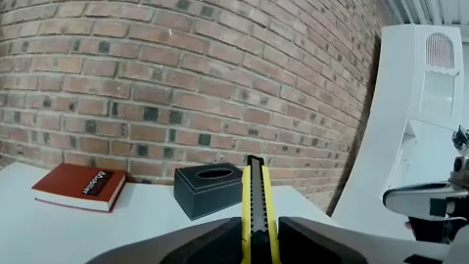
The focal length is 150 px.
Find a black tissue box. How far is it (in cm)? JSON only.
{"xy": [209, 186], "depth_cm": 34.1}
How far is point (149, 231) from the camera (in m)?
0.256
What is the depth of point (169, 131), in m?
0.415
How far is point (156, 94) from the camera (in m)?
0.366
